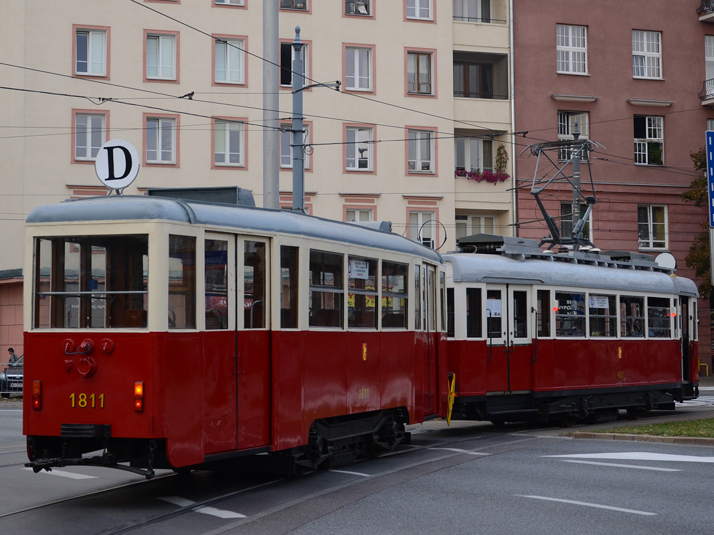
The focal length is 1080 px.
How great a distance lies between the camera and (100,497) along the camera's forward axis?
11.0 metres

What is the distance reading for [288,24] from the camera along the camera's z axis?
3810 centimetres

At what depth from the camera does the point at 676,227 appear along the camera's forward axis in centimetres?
4286

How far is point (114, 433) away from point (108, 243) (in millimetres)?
1799

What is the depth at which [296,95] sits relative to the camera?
19.7m

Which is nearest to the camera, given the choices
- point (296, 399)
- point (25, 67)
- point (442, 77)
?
point (296, 399)

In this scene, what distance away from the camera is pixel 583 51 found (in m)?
41.8

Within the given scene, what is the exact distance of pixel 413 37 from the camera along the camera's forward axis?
39719mm

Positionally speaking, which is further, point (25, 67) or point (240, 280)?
point (25, 67)

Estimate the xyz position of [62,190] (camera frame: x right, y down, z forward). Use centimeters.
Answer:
(-971, -253, 3544)

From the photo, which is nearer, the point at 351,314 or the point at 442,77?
the point at 351,314

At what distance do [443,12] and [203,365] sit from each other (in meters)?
32.0

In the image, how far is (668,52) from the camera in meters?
43.0

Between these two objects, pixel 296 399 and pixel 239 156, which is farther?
pixel 239 156

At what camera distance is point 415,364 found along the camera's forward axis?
598 inches

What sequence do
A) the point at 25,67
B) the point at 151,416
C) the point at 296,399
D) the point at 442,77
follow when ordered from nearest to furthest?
1. the point at 151,416
2. the point at 296,399
3. the point at 25,67
4. the point at 442,77

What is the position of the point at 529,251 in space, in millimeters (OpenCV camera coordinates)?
(3203, -292, 20045)

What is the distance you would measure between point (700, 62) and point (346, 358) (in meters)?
34.9

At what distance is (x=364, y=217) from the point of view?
38.9m

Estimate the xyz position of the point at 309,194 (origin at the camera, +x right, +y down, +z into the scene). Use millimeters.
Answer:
(-1671, -2577, 37887)

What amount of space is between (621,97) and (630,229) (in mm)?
5125

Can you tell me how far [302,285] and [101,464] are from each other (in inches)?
122

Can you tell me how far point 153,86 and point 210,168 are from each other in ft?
11.0
